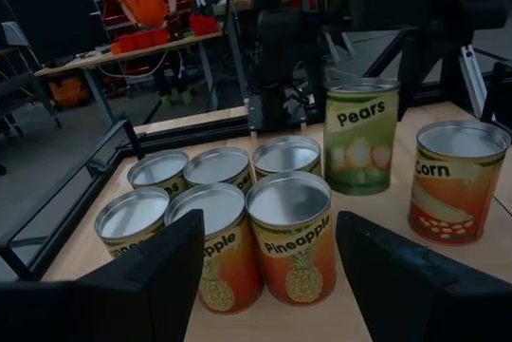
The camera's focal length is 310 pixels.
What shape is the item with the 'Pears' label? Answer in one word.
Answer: Cylindrical
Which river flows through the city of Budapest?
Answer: The Danube flows through Budapest.
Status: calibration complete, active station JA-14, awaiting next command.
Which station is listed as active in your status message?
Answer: Station JA-14
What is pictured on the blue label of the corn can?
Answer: The label is orange-red, not blue; it shows corn.
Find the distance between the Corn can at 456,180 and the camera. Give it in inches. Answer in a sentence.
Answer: By my estimate, the Corn can at 456,180 is 10.0 inches from the camera.
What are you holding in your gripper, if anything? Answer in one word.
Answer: Nothing
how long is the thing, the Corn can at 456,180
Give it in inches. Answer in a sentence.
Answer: The estimate for the length of the Corn can at 456,180 is 4.6 inches.
